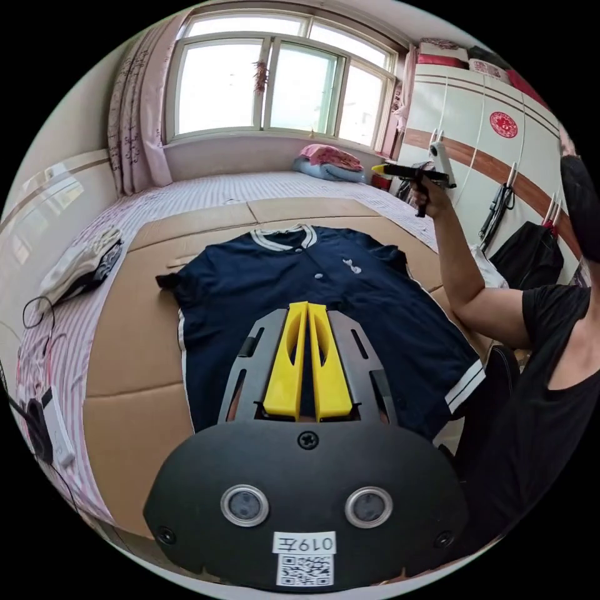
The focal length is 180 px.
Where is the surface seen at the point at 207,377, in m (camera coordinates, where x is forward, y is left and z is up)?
(0.257, 0.162, -0.125)

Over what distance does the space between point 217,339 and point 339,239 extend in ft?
1.83

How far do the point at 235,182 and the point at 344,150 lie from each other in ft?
6.04

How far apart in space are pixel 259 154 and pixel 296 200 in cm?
155.6

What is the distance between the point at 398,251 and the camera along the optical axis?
556mm

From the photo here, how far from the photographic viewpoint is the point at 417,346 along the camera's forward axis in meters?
0.35

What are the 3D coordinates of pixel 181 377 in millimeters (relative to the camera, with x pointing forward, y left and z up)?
(260, 221, -134)

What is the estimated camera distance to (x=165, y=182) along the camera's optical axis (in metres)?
1.27

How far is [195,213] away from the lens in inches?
29.05

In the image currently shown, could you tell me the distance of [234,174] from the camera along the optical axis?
1.64m

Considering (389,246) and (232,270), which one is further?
(389,246)

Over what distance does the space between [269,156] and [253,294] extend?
2311mm

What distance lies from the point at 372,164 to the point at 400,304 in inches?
123.35

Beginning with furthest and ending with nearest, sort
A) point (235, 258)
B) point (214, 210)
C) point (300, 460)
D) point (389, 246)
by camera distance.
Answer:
point (214, 210) → point (389, 246) → point (235, 258) → point (300, 460)

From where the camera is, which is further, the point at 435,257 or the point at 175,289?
the point at 435,257

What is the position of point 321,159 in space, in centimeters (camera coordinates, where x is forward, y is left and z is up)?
(155.6, -21.4, 160.7)

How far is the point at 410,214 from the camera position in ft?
4.11

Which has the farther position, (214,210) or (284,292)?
(214,210)

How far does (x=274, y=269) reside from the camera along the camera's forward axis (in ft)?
1.58

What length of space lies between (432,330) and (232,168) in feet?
8.10

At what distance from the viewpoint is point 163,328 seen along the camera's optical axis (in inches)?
12.48

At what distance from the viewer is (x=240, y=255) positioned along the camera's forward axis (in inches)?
20.31

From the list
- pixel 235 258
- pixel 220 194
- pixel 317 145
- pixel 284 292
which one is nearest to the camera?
pixel 284 292
